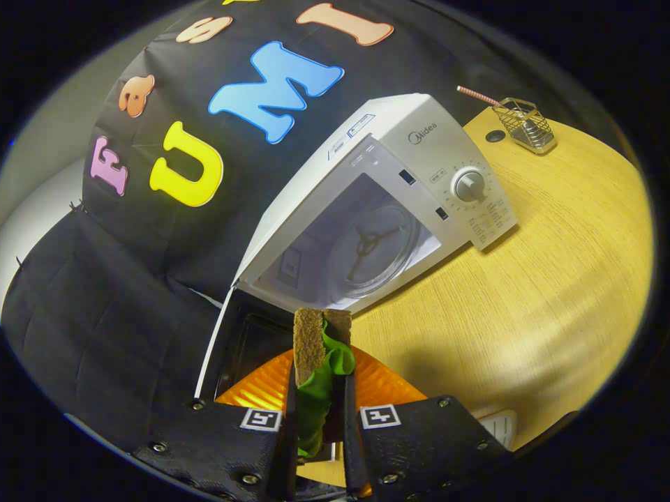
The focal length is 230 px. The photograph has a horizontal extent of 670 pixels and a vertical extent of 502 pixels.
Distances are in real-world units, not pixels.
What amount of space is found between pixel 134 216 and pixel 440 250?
45.29 inches

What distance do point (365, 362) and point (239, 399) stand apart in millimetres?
71

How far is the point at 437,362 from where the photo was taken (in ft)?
0.825

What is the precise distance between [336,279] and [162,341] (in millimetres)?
826

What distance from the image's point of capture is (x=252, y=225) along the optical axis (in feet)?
2.611

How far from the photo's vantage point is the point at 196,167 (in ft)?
2.088

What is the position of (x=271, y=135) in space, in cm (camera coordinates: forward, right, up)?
(59.2, -18.4, 40.5)

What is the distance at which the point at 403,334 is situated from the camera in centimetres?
32.6

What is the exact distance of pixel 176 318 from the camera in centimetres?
79.4

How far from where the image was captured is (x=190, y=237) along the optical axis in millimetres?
808

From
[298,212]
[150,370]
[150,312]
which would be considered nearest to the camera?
[298,212]

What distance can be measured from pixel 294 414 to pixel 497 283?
0.979ft

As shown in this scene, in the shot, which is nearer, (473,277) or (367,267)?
(473,277)

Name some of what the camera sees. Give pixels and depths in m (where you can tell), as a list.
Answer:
- sandwich (320, 348): 0.110 m
- microwave (384, 202)
- orange plate (381, 383): 0.089 m

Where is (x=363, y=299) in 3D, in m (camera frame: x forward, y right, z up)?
(0.402, 0.052, -0.100)

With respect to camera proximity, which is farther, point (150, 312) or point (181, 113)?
point (150, 312)

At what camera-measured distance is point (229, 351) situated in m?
0.254

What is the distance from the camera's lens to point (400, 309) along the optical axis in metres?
0.362
